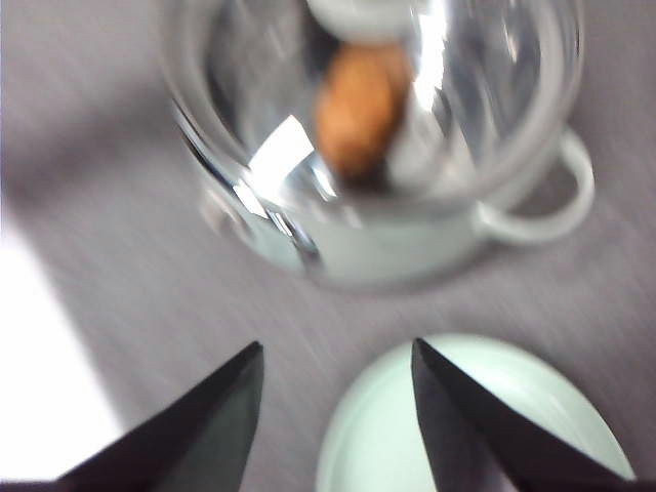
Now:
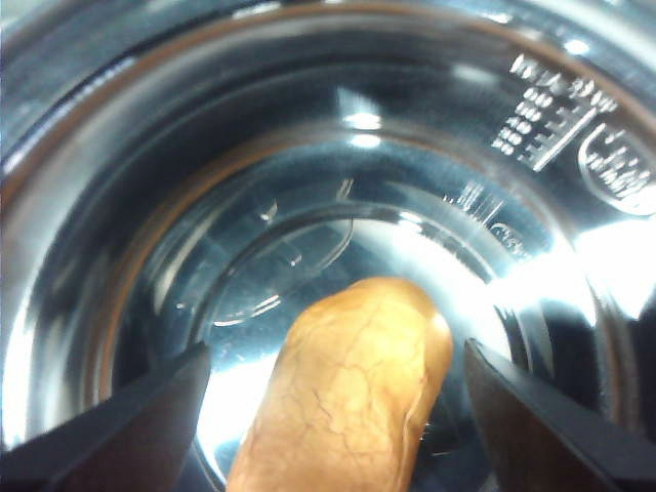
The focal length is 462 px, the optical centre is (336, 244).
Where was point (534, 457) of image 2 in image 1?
on the gripper
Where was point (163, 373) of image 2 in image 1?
on the gripper
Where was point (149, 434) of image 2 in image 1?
on the gripper
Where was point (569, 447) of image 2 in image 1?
on the gripper
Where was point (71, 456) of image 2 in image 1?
on the gripper
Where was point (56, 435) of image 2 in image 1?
on the gripper
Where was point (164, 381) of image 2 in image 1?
on the gripper
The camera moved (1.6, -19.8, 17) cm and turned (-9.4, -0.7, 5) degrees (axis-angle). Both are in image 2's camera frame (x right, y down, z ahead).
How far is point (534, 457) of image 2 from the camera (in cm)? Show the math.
In image 1: it moves with the camera, so can't triangulate
Depth ≈ 9.1 cm
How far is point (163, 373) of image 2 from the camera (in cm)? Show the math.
In image 1: it moves with the camera, so can't triangulate
Depth ≈ 10.4 cm
